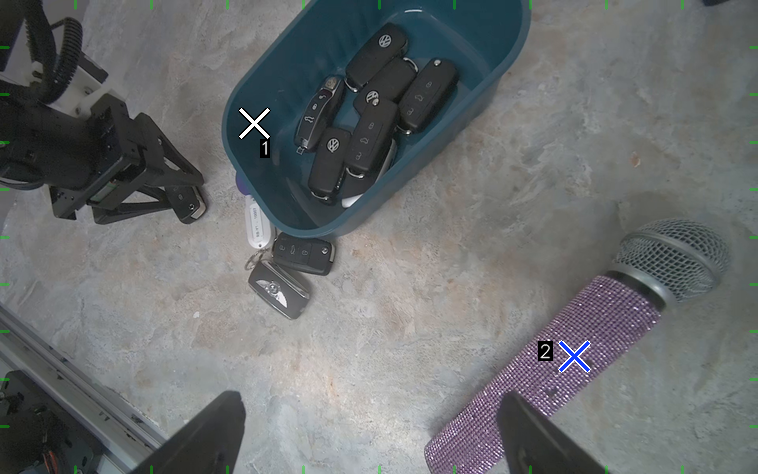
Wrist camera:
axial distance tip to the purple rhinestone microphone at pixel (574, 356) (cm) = 7
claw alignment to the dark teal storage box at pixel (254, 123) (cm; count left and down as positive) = +12, -7
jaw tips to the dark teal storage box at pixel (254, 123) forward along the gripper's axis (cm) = 23
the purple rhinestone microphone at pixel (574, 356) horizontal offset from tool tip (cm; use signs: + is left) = -14
